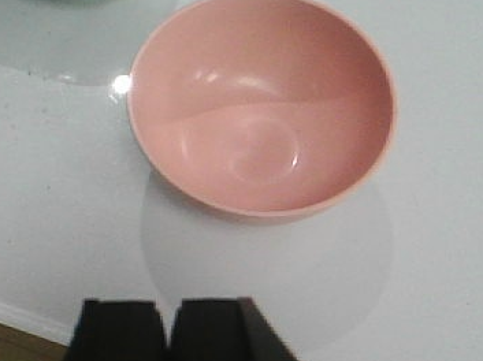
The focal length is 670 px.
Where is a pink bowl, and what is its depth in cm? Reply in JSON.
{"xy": [262, 96], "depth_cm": 39.2}
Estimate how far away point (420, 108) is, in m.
0.402
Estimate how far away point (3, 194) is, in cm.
37.9
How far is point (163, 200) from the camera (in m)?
0.377
